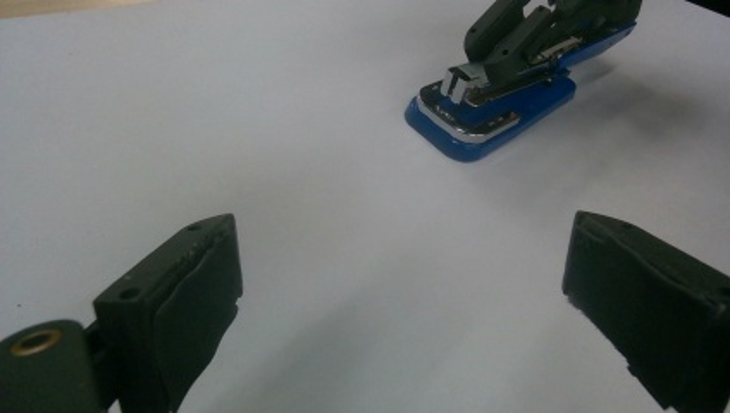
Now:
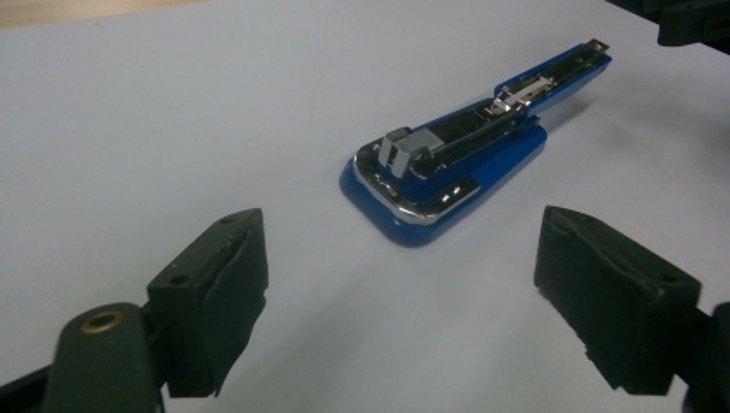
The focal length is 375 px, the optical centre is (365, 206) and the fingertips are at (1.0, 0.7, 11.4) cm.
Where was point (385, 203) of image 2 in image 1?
[444, 127]
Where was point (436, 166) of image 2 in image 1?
[486, 96]
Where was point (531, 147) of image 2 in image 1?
[562, 94]
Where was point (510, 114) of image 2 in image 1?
[545, 64]
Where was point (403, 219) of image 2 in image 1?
[460, 138]
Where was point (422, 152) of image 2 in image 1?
[476, 83]
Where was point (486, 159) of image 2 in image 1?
[524, 99]
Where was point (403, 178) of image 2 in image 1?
[460, 105]
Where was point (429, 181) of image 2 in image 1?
[480, 108]
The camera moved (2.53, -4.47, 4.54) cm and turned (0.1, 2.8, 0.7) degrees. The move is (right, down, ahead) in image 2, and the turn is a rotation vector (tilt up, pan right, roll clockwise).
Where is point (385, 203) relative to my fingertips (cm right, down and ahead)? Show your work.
Match in image 1: (444, 127)
Lens distortion: small
Without the rotation = (444, 127) rotated by (-0.1, -2.8, -0.7) degrees = (424, 128)
Parallax in y = 128 - 203 = -75 px
Pixels from centre = 128 - 206 = -78 px
Depth = (focal length * move down - pixels from centre * move ahead) / parallax = (375 * (-4.47) - (-78) * 4.54) / (-75) = (-1676.25 - (-354.12)) / (-75) = -1322.13 / (-75) = 17.6 cm
Right of the camera = (x - centre x) * depth / focal length = (385 - 365) * 17.6 / 375 = 0.9 cm
Down from the camera = (y - centre y) * depth / focal length = (203 - 206) * 17.6 / 375 = -0.1 cm
From the fingertips = (right, down, depth) - fingertips = (0.9, -0.1, 17.6) - (1.0, 0.7, 11.4) = (-0.1, -0.8, 6.2) cm
Would the fingertips close on that exact spot? no
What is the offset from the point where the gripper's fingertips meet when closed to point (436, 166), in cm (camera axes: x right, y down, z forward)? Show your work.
Match in image 1: (486, 96)
Lens distortion: small
Without the rotation = (486, 96) rotated by (-0.1, -2.8, -0.7) degrees = (465, 97)
Parallax in y = 97 - 166 = -69 px
Pixels from centre = 97 - 206 = -109 px
Depth = (focal length * move down - pixels from centre * move ahead) / parallax = (375 * (-4.47) - (-109) * 4.54) / (-69) = (-1676.25 - (-494.86)) / (-69) = -1181.39 / (-69) = 17.1 cm
Right of the camera = (x - centre x) * depth / focal length = (436 - 365) * 17.1 / 375 = 3.2 cm
Down from the camera = (y - centre y) * depth / focal length = (166 - 206) * 17.1 / 375 = -1.8 cm
From the fingertips = (right, down, depth) - fingertips = (3.2, -1.8, 17.1) - (1.0, 0.7, 11.4) = (2.2, -2.5, 5.7) cm
Would the fingertips close on that exact spot? no
